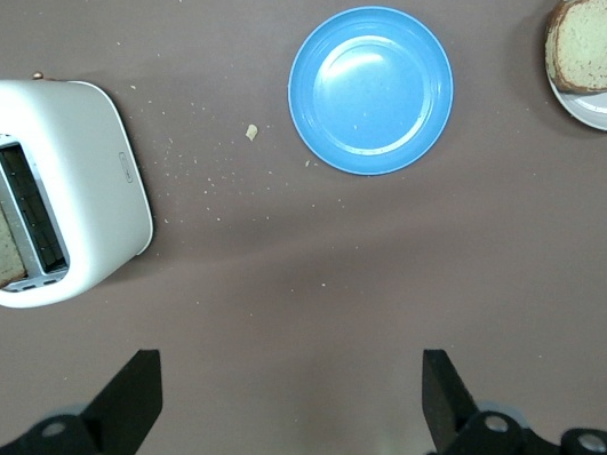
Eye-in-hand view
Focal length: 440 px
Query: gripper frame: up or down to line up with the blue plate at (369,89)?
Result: Up.
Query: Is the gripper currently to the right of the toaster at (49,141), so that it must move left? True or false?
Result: True.
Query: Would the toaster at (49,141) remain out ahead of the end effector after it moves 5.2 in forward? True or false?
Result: True.
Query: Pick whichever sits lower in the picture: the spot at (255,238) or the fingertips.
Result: The fingertips.
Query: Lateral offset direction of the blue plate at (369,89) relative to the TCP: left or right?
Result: Right.
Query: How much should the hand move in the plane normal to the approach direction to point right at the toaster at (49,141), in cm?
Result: 24.5 cm left, 8.7 cm up.
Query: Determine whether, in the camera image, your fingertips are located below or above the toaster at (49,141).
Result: Below.
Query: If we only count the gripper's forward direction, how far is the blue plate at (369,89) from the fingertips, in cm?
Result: 39.9 cm.
